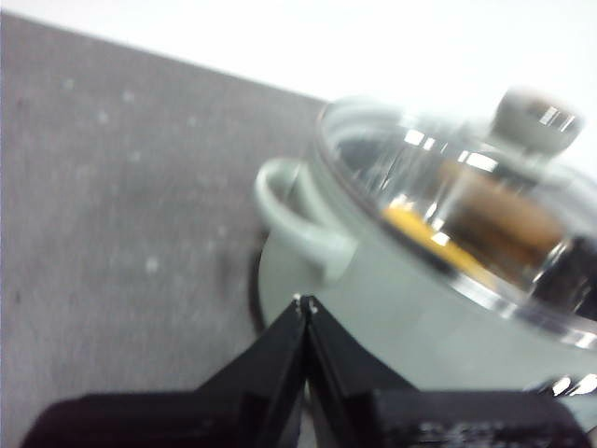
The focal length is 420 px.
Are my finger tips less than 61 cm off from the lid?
yes
